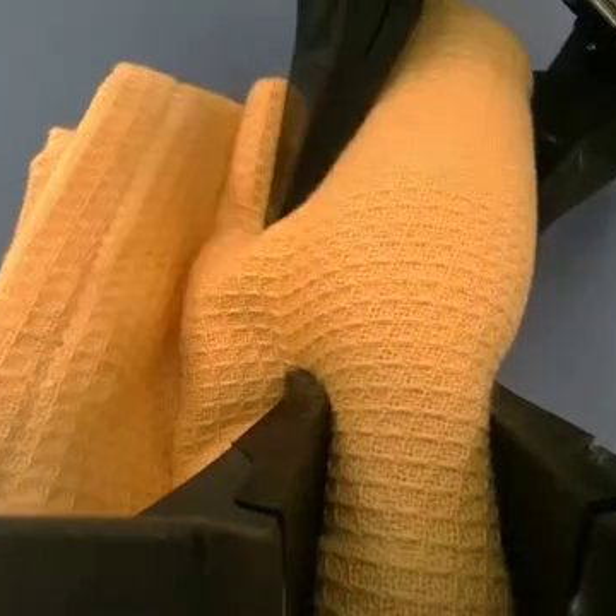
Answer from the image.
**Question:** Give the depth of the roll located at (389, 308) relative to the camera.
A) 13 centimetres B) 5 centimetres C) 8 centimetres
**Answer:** C) 8 centimetres

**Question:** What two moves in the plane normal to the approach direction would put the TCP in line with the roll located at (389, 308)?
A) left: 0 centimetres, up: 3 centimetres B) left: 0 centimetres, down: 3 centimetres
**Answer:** A) left: 0 centimetres, up: 3 centimetres

